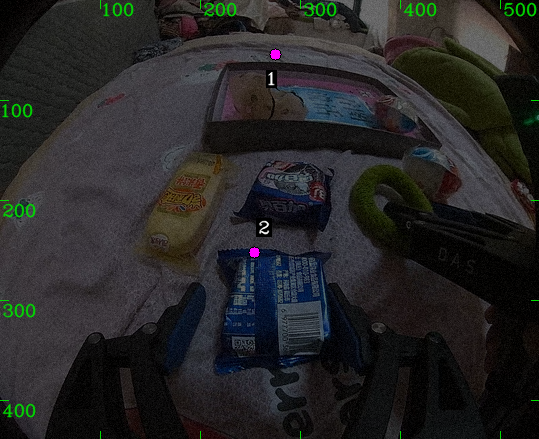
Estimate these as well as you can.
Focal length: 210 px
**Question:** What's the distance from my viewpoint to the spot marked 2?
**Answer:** Roughly 0.126 meters.

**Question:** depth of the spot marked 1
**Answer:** Roughly 0.418 meters.

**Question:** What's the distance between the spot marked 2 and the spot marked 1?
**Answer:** Roughly 0.579 meters.

